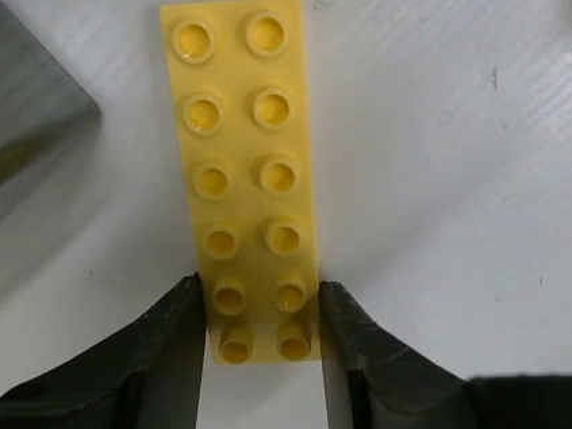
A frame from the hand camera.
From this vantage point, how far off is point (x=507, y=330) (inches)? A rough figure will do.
6 inches
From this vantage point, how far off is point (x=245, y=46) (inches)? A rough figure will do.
5 inches
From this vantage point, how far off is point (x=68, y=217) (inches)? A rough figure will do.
6 inches
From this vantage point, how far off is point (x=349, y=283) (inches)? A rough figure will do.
6 inches
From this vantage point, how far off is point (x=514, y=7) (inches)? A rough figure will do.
5 inches
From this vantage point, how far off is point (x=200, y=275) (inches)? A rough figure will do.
5 inches
